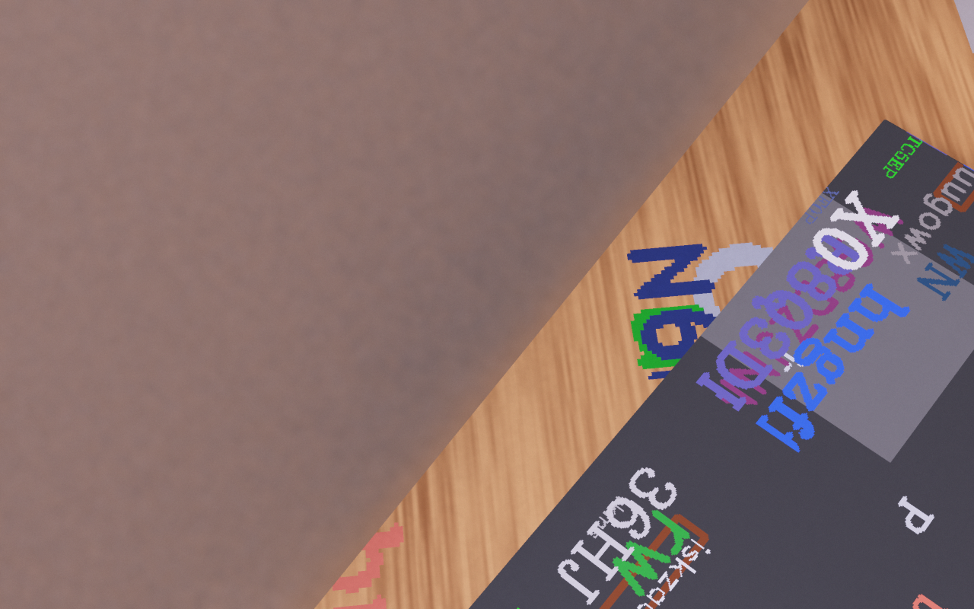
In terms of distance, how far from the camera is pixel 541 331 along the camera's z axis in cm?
27.4

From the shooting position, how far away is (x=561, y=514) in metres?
0.237

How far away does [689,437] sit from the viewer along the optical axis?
0.799 feet

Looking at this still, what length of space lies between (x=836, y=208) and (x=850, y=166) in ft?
0.035

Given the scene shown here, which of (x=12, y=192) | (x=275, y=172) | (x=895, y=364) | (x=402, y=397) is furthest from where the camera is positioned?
(x=895, y=364)

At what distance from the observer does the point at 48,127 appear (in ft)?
0.387

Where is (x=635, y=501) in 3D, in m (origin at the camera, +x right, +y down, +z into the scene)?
(0.025, 0.033, 0.238)

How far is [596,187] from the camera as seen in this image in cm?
25.6

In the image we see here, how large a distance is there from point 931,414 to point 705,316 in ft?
0.161

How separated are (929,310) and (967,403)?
0.75 inches

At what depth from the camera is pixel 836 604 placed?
0.749ft

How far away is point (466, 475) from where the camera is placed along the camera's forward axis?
259 mm

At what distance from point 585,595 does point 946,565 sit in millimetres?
60

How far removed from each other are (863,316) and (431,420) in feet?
0.266

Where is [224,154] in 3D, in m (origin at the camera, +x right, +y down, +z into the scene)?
(-0.027, -0.015, 0.144)

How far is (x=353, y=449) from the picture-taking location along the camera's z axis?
0.221 m

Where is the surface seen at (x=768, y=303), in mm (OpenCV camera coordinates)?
(52, 0, 257)

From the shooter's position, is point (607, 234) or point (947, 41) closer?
point (607, 234)

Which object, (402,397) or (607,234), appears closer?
(402,397)

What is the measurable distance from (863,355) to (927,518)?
0.032m

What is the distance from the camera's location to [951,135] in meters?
0.297

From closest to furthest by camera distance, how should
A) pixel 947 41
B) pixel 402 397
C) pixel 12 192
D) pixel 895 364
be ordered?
pixel 12 192 < pixel 402 397 < pixel 895 364 < pixel 947 41
